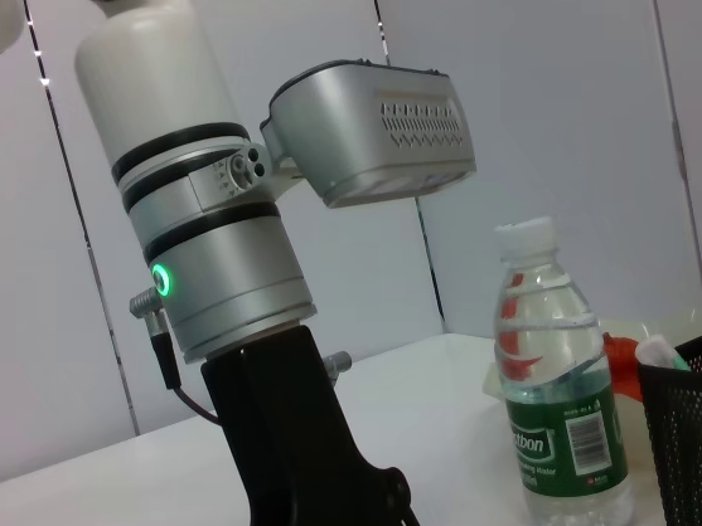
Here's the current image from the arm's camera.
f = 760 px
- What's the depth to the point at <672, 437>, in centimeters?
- ~34.8 cm
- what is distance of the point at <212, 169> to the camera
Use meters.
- ~0.307 m
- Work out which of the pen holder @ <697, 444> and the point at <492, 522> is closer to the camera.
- the pen holder @ <697, 444>
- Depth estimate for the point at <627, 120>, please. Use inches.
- ~26.3 in
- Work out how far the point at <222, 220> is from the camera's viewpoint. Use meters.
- ~0.309 m
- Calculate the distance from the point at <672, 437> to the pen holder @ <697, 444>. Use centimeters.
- ~1.3 cm
